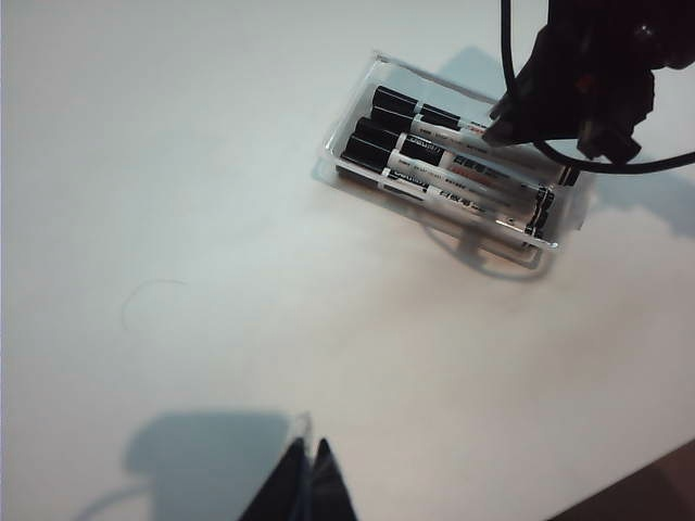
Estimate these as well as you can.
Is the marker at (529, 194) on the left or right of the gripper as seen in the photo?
right
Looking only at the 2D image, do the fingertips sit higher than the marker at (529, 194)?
no
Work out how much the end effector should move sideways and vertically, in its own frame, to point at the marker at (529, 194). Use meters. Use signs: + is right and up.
0.122, -0.041
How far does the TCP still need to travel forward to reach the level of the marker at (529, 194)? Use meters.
0.247
